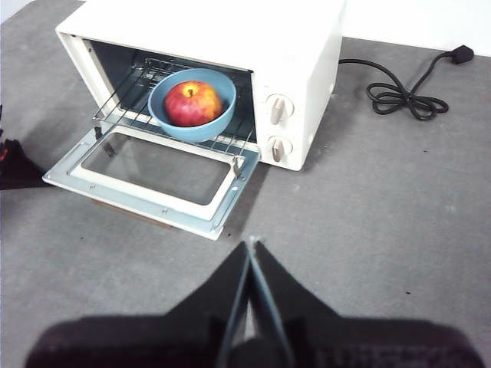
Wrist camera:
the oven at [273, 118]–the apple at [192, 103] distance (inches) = 4.3
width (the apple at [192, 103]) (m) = 0.070
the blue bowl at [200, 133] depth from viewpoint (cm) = 44.2
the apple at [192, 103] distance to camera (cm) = 44.9
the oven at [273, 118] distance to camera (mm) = 427
